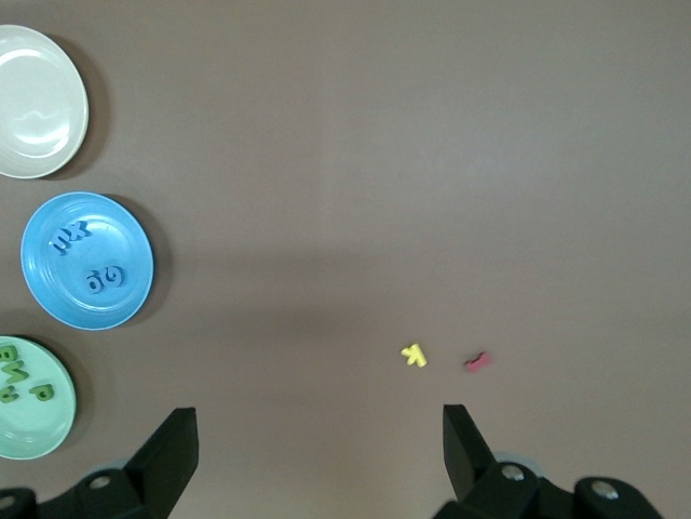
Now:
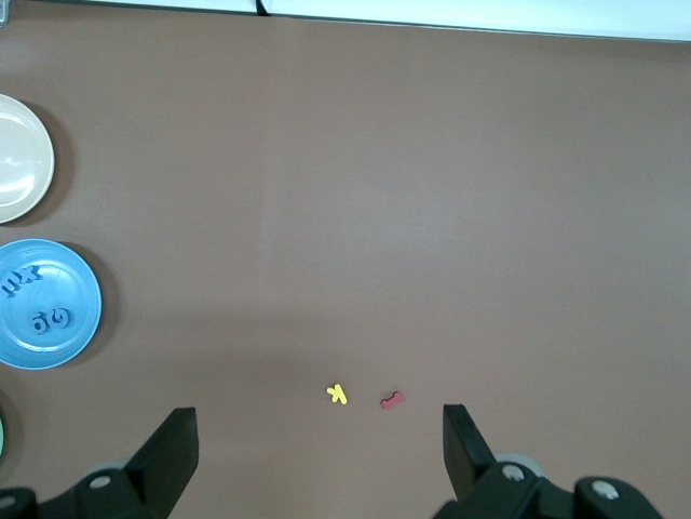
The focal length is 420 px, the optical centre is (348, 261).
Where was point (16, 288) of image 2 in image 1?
[67, 245]
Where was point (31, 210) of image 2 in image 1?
[71, 160]
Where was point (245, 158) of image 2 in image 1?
[298, 83]
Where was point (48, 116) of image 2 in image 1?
[75, 49]
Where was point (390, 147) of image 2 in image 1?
[476, 56]
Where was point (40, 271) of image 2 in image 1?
[88, 227]
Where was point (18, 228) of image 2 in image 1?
[62, 181]
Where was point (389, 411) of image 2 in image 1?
[474, 374]
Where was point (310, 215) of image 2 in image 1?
[378, 149]
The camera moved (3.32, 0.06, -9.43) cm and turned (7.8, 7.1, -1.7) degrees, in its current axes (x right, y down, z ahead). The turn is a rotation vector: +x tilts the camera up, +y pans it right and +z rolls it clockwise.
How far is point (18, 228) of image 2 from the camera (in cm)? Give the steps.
In image 1: (62, 181)
Lens distortion: small
With the camera's turn undone = (62, 181) rotated by (-7.8, -7.1, 1.7) degrees = (-13, 224)
Shift in x = -13 - 18 = -31 px
Pixels from centre = -13 - 348 = -361 px
Depth = (focal length * move right - pixels from centre * move ahead) / shift = (420 * 3.32 - (-361) * (-9.43)) / (-31) = (1394.4 - 3404.23) / (-31) = -2009.83 / (-31) = 64.8 cm
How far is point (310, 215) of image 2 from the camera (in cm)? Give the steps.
In image 1: (378, 149)
Lens distortion: small
With the camera's turn undone = (378, 149) rotated by (-7.8, -7.1, 1.7) degrees = (328, 209)
Shift in x = 328 - 310 = 18 px
Pixels from centre = 328 - 348 = -20 px
Depth = (focal length * move right - pixels from centre * move ahead) / shift = (420 * 3.32 - (-20) * (-9.43)) / 18 = (1394.4 - 188.6) / 18 = 1205.8 / 18 = 67.0 cm
